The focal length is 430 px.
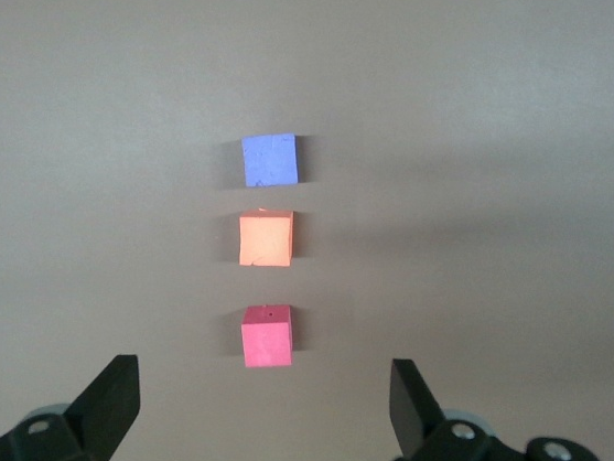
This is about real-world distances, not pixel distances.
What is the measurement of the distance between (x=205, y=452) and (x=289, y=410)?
0.145 m

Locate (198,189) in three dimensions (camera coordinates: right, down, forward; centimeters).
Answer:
(-14.4, -5.5, 56.4)

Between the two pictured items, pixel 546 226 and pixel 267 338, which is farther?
pixel 546 226

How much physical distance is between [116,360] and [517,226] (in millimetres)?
559

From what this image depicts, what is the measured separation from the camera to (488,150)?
1.834 ft

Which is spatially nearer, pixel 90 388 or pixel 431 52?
pixel 90 388

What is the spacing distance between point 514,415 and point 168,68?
0.681 metres

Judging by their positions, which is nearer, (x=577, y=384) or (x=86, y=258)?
(x=86, y=258)

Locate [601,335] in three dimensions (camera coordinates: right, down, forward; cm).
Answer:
(41.1, 14.7, 61.0)

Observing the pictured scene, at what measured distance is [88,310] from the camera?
594 mm

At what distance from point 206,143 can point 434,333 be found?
0.407 metres

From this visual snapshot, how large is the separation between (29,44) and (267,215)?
1.233 ft

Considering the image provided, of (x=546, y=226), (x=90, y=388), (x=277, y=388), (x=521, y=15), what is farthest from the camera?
(x=277, y=388)

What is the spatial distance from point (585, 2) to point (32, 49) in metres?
0.694

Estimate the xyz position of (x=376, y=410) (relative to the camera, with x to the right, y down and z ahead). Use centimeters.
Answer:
(10.0, 26.2, 62.8)

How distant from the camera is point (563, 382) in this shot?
0.623 meters

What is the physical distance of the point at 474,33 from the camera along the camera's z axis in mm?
531

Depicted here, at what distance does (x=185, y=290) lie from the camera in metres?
0.591

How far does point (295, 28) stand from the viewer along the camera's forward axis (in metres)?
0.526

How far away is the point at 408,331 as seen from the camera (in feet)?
1.987

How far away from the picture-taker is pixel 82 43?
52.5 cm

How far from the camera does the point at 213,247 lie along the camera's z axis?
22.83 inches

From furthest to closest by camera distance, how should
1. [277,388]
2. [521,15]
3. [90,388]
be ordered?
[277,388], [521,15], [90,388]
